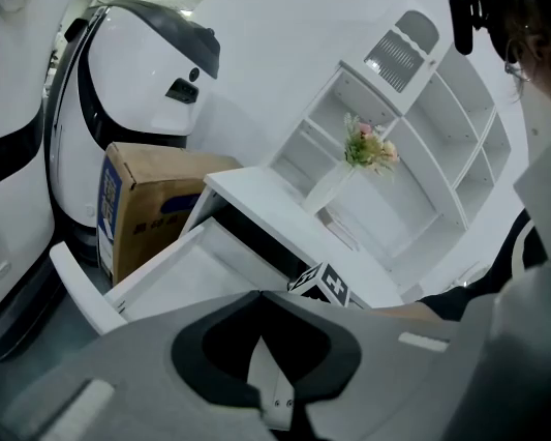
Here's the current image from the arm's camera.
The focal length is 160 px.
Query: At what distance from the camera does the surface at (x=399, y=155) appear?
Result: 0.704 metres
Query: Does this frame include the open drawer?
Result: Yep
